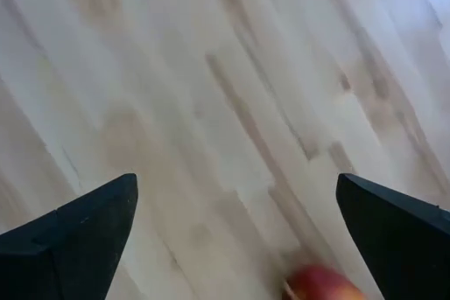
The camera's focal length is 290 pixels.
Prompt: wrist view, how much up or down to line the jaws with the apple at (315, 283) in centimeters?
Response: You need 16.4 cm down.

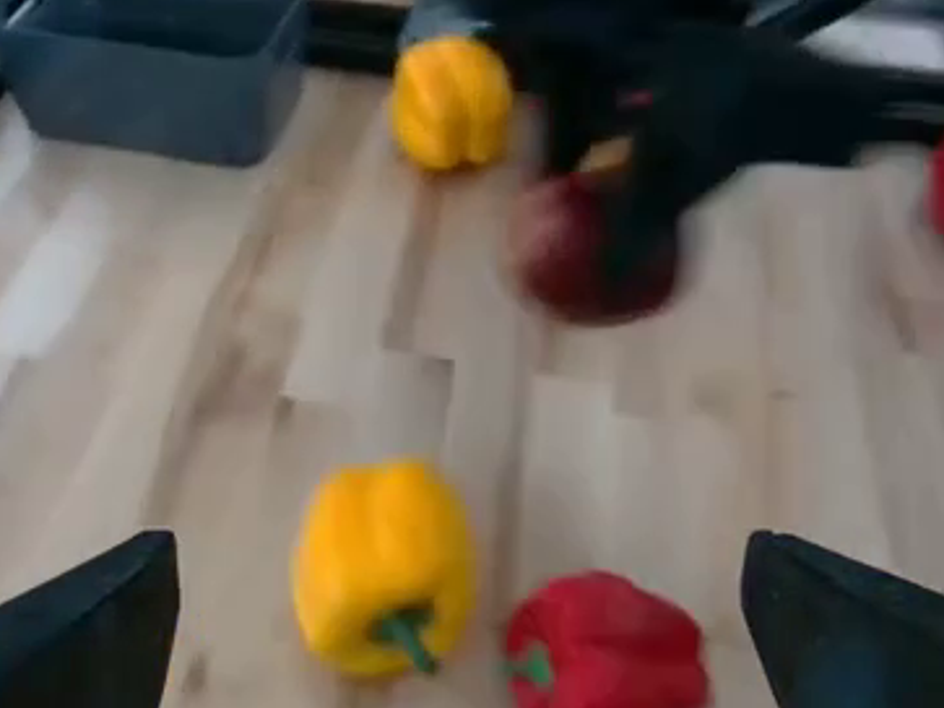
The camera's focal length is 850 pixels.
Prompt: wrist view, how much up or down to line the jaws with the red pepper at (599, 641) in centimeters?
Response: You need 12.7 cm down.

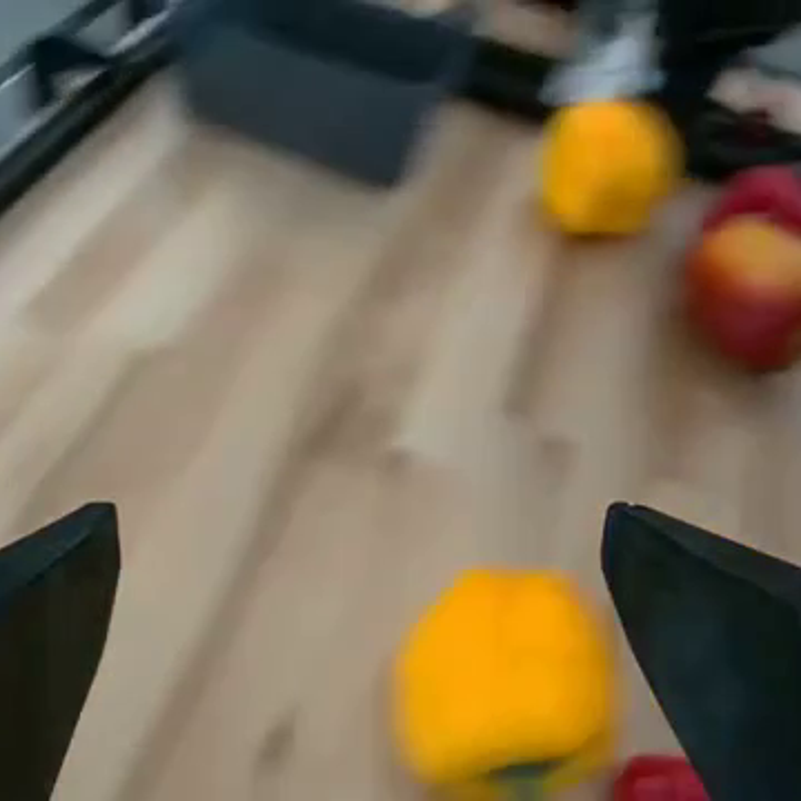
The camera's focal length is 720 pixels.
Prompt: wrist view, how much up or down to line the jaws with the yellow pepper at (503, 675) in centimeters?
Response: You need 11.3 cm down.

